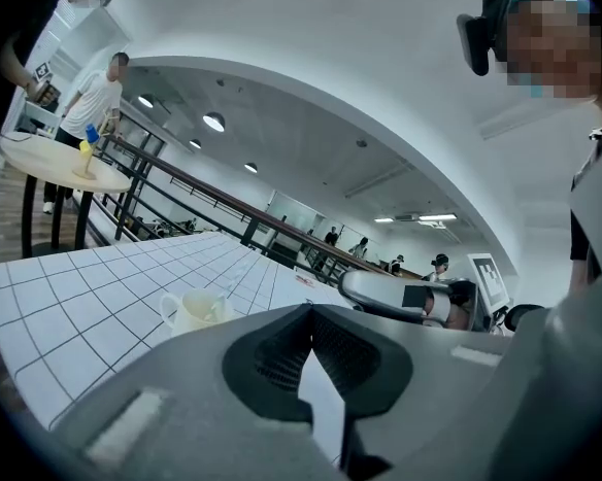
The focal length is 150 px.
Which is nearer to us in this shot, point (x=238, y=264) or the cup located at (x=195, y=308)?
the cup located at (x=195, y=308)
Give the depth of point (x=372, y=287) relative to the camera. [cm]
13.9 cm
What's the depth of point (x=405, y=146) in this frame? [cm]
112.9 cm
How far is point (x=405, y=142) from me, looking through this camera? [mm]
1085 mm
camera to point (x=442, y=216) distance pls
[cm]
298.4 cm
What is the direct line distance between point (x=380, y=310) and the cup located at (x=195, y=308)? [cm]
23.5 cm
